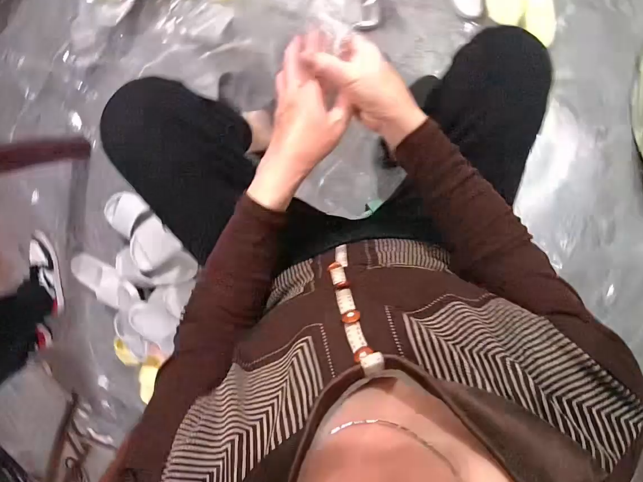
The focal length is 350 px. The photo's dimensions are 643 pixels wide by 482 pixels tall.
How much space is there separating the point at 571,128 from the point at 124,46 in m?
1.20

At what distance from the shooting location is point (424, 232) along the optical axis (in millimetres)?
366

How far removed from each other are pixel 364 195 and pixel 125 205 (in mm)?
631

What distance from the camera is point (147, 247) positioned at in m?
0.78

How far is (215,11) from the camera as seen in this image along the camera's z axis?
70.2 centimetres

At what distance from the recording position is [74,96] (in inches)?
29.68

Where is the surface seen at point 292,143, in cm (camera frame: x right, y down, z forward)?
(-2.8, -9.2, 31.9)

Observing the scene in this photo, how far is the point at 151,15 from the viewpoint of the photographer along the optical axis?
0.69 m

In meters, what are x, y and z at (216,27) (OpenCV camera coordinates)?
(-0.259, -0.522, 0.709)

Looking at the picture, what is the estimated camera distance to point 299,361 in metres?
0.24

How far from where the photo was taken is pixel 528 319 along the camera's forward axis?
199mm

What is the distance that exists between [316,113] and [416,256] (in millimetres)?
181

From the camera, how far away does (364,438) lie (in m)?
0.18

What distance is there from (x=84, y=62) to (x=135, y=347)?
2.799 feet

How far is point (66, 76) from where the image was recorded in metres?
0.72

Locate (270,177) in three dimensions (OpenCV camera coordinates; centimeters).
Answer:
(-5.0, -6.1, 33.2)
